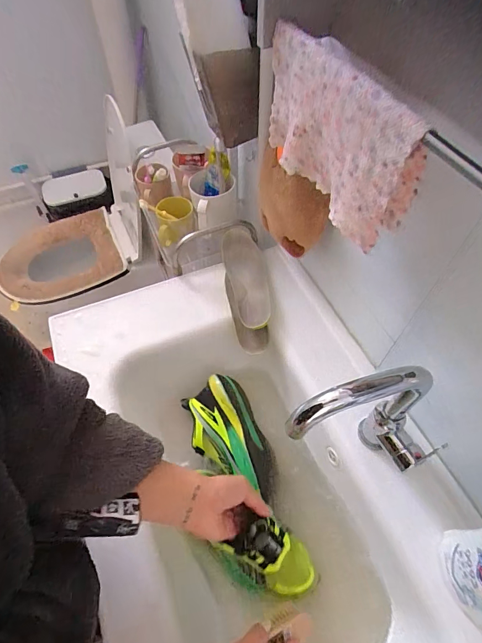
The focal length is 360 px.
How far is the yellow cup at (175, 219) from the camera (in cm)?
74.4
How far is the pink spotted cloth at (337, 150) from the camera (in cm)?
36.0
